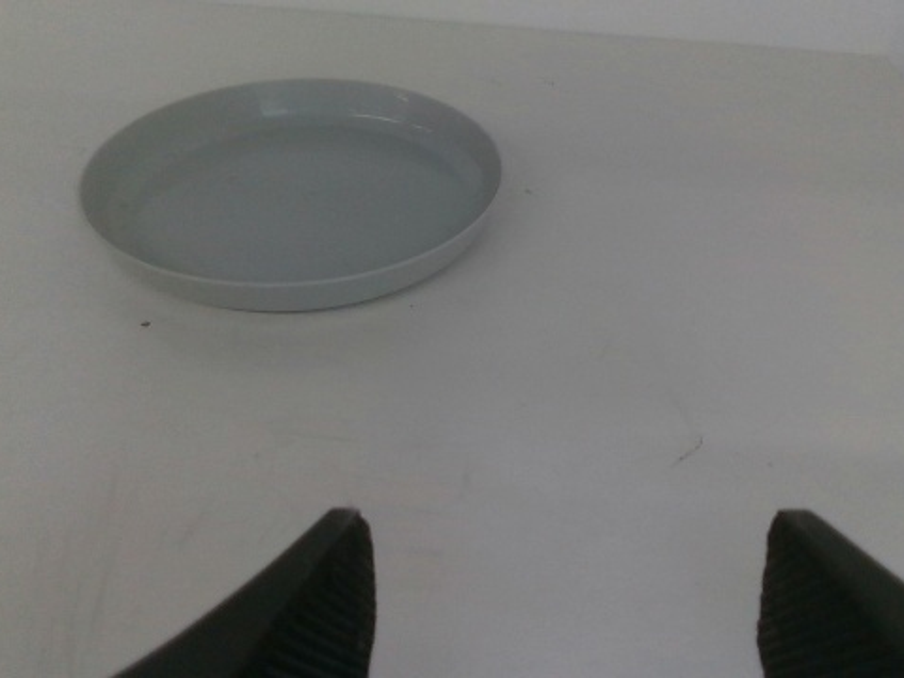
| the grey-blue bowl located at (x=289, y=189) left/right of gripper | left |
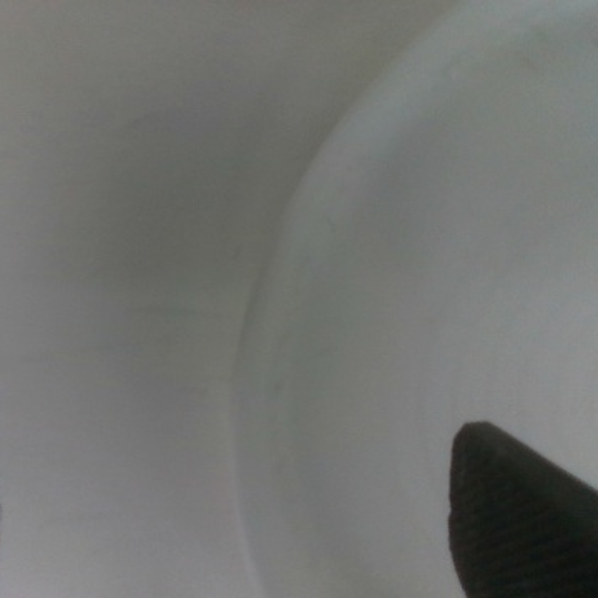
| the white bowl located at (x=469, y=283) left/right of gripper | right |
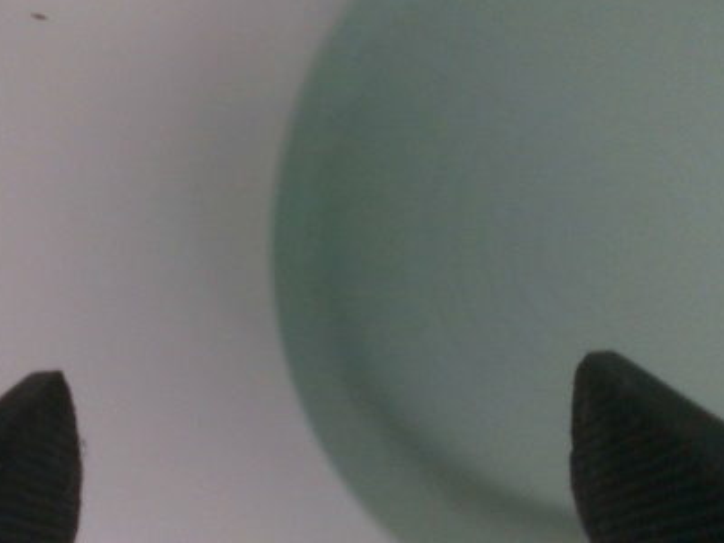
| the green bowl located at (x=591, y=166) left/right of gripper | right |
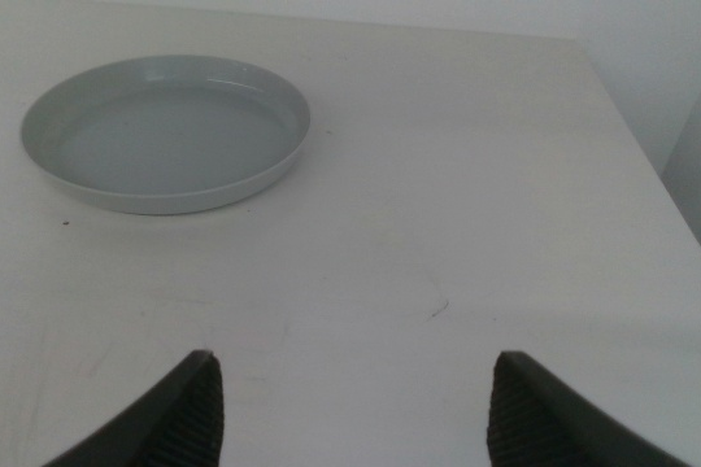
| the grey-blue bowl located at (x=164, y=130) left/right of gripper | left |
